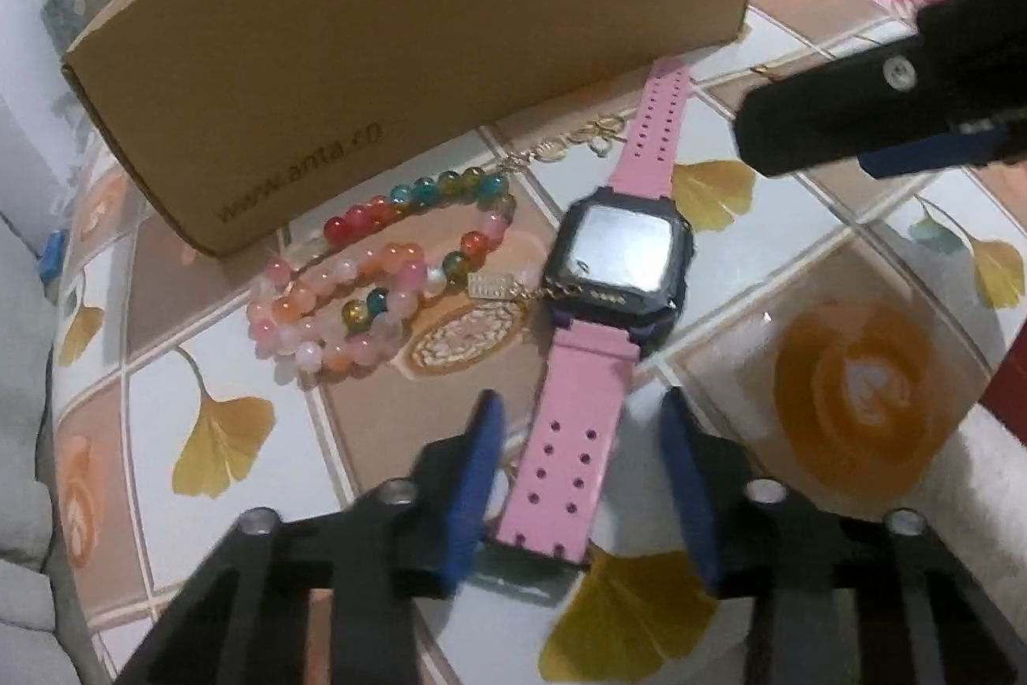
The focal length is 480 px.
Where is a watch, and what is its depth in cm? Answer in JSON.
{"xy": [616, 264], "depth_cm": 14.0}
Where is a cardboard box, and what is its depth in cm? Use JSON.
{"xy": [385, 9], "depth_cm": 13.5}
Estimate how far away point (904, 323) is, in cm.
14.1
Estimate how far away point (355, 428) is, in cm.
12.7
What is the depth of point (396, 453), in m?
0.123
